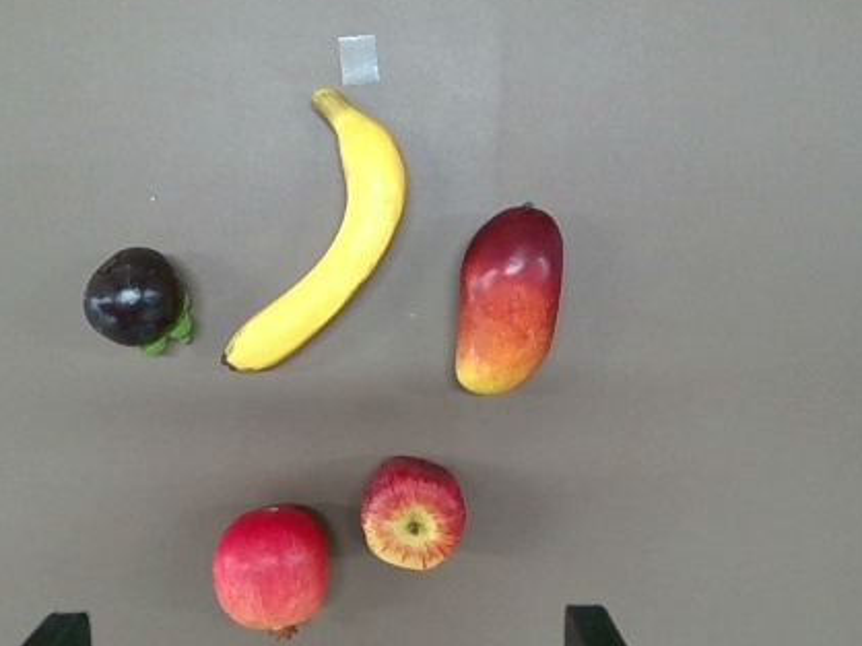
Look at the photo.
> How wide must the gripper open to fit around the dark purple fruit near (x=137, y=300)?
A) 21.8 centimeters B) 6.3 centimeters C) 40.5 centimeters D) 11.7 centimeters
B) 6.3 centimeters
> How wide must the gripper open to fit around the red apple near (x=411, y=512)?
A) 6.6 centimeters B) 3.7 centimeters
A) 6.6 centimeters
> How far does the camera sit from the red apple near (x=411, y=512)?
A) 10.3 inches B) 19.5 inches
B) 19.5 inches
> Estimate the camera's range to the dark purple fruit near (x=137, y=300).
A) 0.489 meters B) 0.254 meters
A) 0.489 meters
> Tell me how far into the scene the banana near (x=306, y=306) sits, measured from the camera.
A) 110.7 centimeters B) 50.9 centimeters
B) 50.9 centimeters
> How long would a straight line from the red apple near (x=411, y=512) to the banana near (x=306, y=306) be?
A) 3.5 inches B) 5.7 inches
B) 5.7 inches
